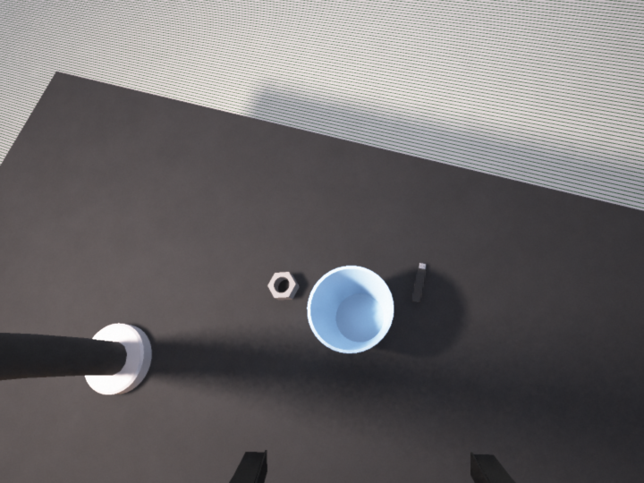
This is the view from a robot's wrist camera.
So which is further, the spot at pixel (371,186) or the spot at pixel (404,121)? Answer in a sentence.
Of the spot at pixel (371,186) and the spot at pixel (404,121), the one with the larger depth is the spot at pixel (404,121).

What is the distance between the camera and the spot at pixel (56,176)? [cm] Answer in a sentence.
The camera's distance to the spot at pixel (56,176) comes out to 70.7 centimeters.

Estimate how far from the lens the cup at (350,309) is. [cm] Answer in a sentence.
The cup at (350,309) is at a depth of 52.4 centimeters.

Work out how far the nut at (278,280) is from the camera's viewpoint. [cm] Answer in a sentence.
Relative to the camera, the nut at (278,280) sits at a depth of 55.2 centimeters.

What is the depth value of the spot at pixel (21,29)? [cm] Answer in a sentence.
From the viewpoint of this photo, the spot at pixel (21,29) is 199.0 centimeters away.

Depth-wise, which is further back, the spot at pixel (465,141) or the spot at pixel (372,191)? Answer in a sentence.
In this photo, of the spot at pixel (465,141) and the spot at pixel (372,191), the more distant one is the spot at pixel (465,141).

